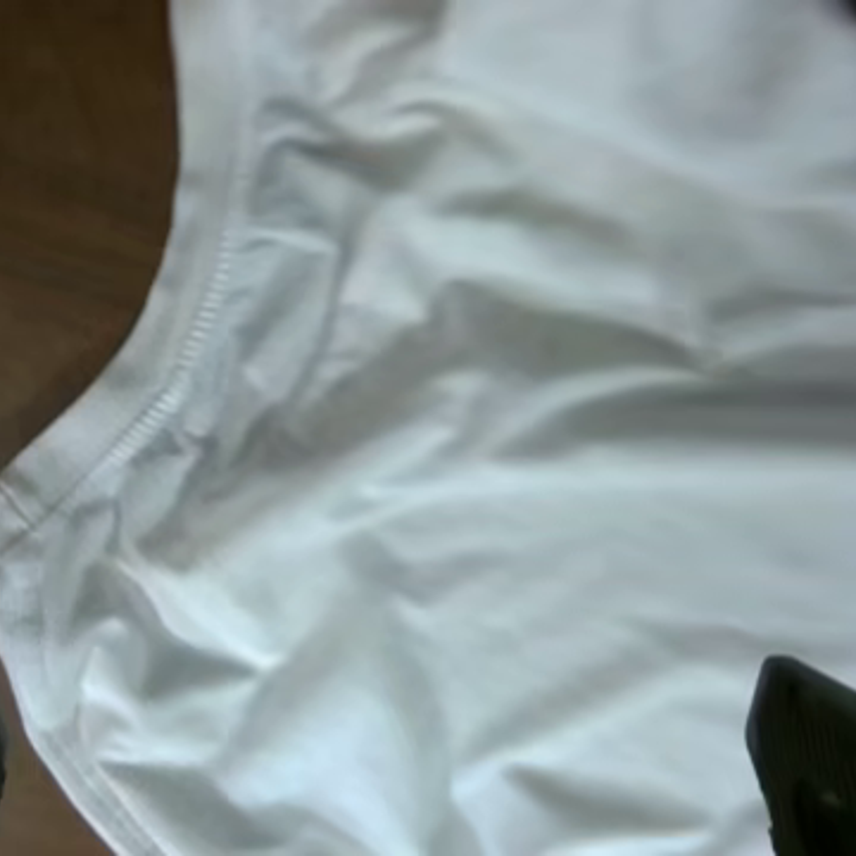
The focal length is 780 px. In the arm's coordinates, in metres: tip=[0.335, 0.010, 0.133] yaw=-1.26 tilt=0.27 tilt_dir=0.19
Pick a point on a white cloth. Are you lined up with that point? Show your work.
White cloth: pixel (614, 393)
Spot straight below the gripper: (364, 451)
Offset right in the image: about 0.076 m
Offset up in the image: about 0.019 m
Image right, in the arm's axes = (cos(yaw), sin(yaw)) = (cos(-1.26), sin(-1.26)) = (0.306, -0.952)
Image up, in the arm's axes = (-sin(yaw), cos(yaw)) = (0.952, 0.306)
Move = offset right * image right + offset up * image up = 0.076 * (0.306, -0.952) + 0.019 * (0.952, 0.306) = (0.041, -0.067) m
New position = tip + move = (0.335, 0.010) + (0.041, -0.067) = (0.376, -0.057) m
Length of the move = sqrt(0.041^2 + (-0.067)^2) = 0.079 m
Lined up (within 0.02 m)? 0.079 >= 0.02, so no
